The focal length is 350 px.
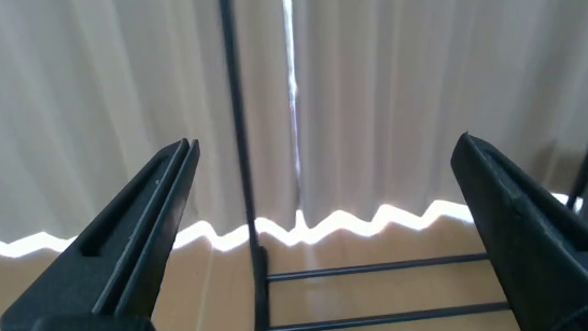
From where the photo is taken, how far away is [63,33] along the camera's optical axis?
847mm

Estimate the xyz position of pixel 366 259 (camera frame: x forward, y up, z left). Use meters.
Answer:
(1.068, -0.286, -0.221)

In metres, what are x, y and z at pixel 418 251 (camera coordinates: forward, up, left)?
(1.081, -0.268, -0.385)

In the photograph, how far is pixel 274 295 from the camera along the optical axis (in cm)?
97.8

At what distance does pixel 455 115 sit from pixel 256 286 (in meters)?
0.724

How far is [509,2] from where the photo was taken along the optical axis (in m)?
0.838

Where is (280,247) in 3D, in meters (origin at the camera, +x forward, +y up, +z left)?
(1.127, -0.263, 0.045)

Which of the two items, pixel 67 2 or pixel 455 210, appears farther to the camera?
pixel 455 210

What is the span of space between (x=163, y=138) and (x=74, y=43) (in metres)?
0.314

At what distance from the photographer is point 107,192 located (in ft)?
3.634

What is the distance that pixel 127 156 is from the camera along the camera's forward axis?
3.416 ft

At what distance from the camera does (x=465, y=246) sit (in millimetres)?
1087

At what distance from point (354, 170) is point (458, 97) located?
36.0 centimetres

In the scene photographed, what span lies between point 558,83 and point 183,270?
1.232m

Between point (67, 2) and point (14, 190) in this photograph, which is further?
point (14, 190)

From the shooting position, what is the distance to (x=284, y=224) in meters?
1.178

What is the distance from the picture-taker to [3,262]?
119.1cm

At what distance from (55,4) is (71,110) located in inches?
10.63

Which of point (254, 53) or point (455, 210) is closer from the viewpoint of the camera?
point (254, 53)

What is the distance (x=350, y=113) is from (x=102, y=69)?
662 millimetres

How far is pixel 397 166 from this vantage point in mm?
1091
